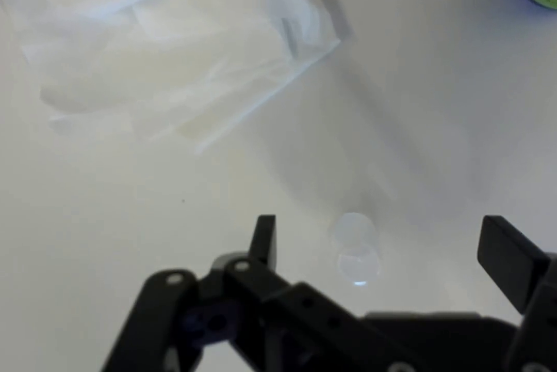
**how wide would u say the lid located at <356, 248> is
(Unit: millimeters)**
21 millimeters

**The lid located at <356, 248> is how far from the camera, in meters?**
0.199 meters

